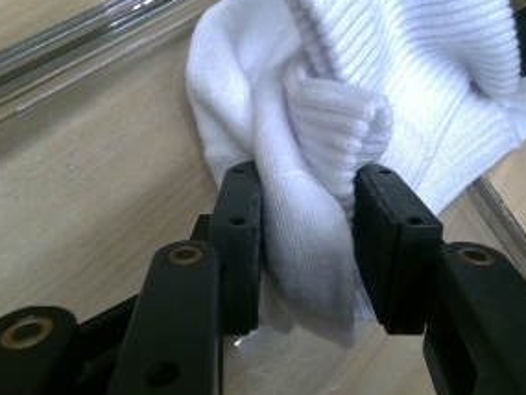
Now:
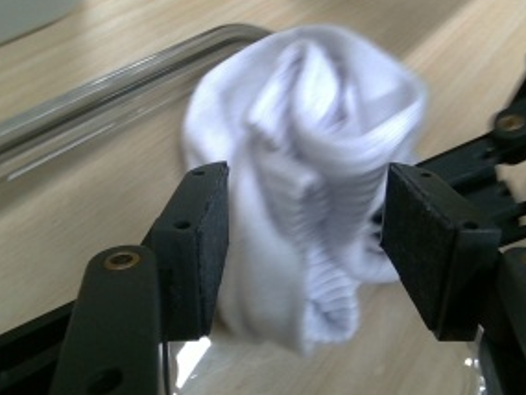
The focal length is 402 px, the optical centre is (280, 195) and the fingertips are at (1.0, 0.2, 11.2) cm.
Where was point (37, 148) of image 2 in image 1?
[44, 79]
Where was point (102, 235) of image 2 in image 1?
[122, 180]
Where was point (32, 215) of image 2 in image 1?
[43, 156]
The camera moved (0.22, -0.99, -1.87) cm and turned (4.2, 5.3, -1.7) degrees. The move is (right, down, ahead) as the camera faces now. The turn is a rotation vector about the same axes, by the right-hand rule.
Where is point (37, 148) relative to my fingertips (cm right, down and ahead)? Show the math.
Match in image 1: (44, 79)
Lens distortion: small
Without the rotation = (44, 79) rotated by (-4.2, -5.3, 1.7) degrees = (0, 97)
Disparity in y = 97 - 148 = -51 px
Pixels from centre = 97 - 195 = -98 px
Depth = (focal length · move down - pixels from centre · move ahead) / disparity = (402 · (-0.99) - (-98) · (-1.87)) / (-51) = (-397.98 - 183.26) / (-51) = -581.24 / (-51) = 11.4 cm
Right of the camera = (x - centre x) · depth / focal length = (37 - 280) · 11.4 / 402 = -6.9 cm
Down from the camera = (y - centre y) · depth / focal length = (148 - 195) · 11.4 / 402 = -1.3 cm
Offset = (right, down, depth) - fingertips = (-6.9, -1.3, 11.4) - (1.0, 0.2, 11.2) = (-7.9, -1.5, 0.2) cm
Would closing now pinch that exact spot? no
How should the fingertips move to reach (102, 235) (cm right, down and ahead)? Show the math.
Match in image 1: (122, 180)
Lens distortion: small
Without the rotation = (122, 180) rotated by (-4.2, -5.3, 1.7) degrees = (78, 204)
Disparity in y = 204 - 235 = -31 px
Pixels from centre = 204 - 195 = 9 px
Depth = (focal length · move down - pixels from centre · move ahead) / disparity = (402 · (-0.99) - 9 · (-1.87)) / (-31) = (-397.98 - (-16.83)) / (-31) = -381.15 / (-31) = 12.3 cm
Right of the camera = (x - centre x) · depth / focal length = (102 - 280) · 12.3 / 402 = -5.4 cm
Down from the camera = (y - centre y) · depth / focal length = (235 - 195) · 12.3 / 402 = 1.2 cm
Offset = (right, down, depth) - fingertips = (-5.4, 1.2, 12.3) - (1.0, 0.2, 11.2) = (-6.4, 1.0, 1.1) cm
Would closing now pinch that exact spot? no
